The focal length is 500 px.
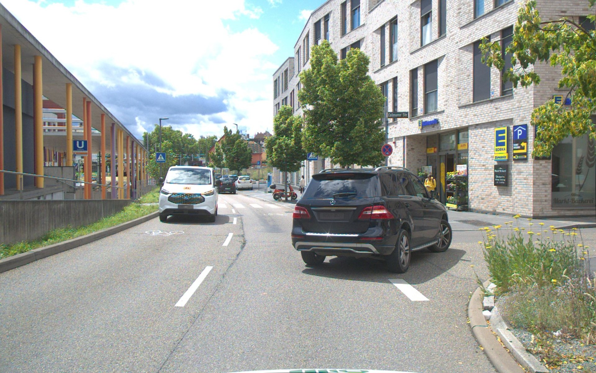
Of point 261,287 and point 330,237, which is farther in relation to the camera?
point 330,237

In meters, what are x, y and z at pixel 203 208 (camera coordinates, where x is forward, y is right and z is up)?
(17.44, -3.47, -0.84)

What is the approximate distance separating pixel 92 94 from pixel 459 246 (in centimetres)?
2724

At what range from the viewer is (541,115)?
5790 mm

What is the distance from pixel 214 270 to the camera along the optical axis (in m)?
8.72

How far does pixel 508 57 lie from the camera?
4136 mm

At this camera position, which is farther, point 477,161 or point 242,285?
point 477,161

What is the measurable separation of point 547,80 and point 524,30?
48 cm

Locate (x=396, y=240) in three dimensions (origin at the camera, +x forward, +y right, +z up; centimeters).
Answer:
(785, 147, -85)

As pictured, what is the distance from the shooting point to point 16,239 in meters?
9.92

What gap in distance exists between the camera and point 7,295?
6.40m

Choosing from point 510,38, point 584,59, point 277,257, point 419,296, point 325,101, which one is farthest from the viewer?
point 325,101

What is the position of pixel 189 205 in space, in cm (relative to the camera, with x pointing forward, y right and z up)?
(1733, -392, -73)

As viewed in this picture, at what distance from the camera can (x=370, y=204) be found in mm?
7968

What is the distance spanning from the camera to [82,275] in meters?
7.88

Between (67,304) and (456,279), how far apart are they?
5.66m

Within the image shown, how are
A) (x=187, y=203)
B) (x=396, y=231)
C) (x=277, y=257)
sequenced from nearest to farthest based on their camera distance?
(x=396, y=231) < (x=277, y=257) < (x=187, y=203)

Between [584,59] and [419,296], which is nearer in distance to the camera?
[584,59]

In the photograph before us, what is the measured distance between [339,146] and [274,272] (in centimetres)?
1011

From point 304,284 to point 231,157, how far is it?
52.3 metres

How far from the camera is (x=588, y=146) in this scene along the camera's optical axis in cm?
1834

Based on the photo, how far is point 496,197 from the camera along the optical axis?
20270mm

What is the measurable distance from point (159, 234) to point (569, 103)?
11109 millimetres
